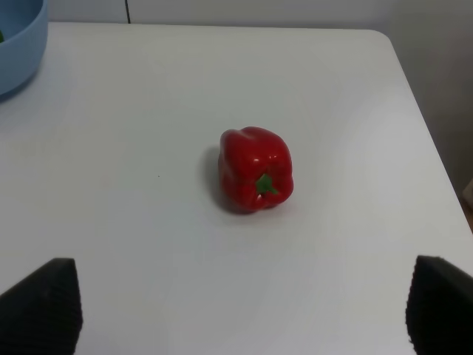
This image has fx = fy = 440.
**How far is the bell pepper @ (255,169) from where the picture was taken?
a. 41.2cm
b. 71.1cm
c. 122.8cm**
a

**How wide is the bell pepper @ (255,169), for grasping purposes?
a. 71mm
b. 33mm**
a

